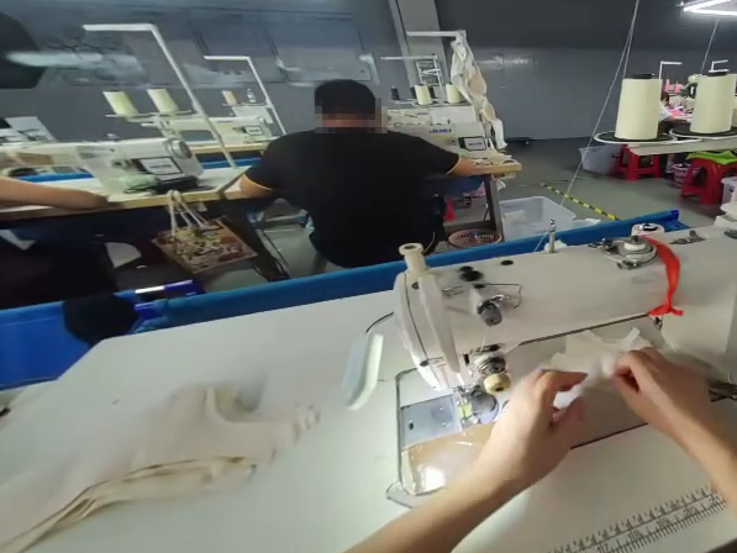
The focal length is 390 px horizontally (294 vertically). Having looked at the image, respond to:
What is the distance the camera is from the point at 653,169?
306.3 centimetres

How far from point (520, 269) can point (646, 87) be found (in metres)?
0.416

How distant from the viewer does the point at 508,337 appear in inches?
12.53

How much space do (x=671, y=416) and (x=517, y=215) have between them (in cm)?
218.8

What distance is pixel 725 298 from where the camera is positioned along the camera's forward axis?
10.91 inches

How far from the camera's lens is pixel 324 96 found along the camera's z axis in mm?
1424

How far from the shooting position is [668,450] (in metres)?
0.363

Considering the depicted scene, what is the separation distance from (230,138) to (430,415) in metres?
3.419

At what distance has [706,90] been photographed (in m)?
0.391

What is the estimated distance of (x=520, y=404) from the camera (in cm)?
31.7

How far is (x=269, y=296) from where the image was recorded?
2.772ft

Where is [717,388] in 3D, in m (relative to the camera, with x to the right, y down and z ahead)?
(0.345, 0.169, 0.316)

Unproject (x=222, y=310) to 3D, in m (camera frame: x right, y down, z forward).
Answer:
(-0.214, 0.072, 0.861)

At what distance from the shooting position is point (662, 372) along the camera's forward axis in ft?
1.006

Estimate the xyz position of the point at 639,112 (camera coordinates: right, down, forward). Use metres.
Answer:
(0.341, -0.301, 0.424)
